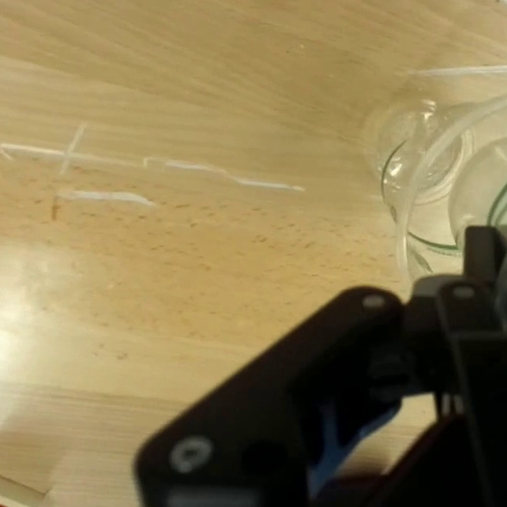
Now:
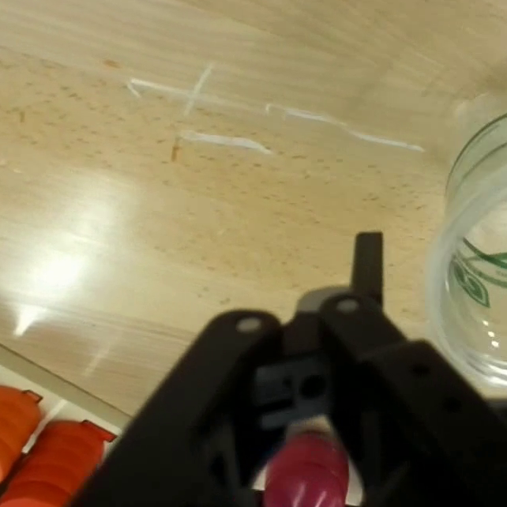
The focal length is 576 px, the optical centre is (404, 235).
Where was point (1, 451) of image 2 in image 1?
out of view
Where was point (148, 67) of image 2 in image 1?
[19, 131]
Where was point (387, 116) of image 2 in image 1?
[265, 160]
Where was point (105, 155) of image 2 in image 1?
out of view
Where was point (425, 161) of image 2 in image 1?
[307, 200]
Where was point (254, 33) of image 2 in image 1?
[124, 91]
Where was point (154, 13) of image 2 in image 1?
[20, 78]
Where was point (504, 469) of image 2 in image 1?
on the gripper
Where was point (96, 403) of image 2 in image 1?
out of view
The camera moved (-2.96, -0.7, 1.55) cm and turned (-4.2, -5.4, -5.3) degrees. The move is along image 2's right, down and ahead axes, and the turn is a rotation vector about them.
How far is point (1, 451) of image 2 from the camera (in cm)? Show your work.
In image 1: out of view, so can't triangulate
Depth by eye ≈ 29.8 cm
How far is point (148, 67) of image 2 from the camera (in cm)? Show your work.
In image 1: (19, 131)
Lens distortion: small
Without the rotation = (19, 131) rotated by (4.2, 5.4, 5.3) degrees = (100, 62)
Parallax in x = 100 - 148 = -48 px
Pixels from centre = 100 - 404 = -304 px
Depth = (focal length * move right - pixels from centre * move ahead) / parallax = (576 * (-2.96) - (-304) * 1.55) / (-48) = (-1704.96 - (-471.2)) / (-48) = -1233.76 / (-48) = 25.7 cm
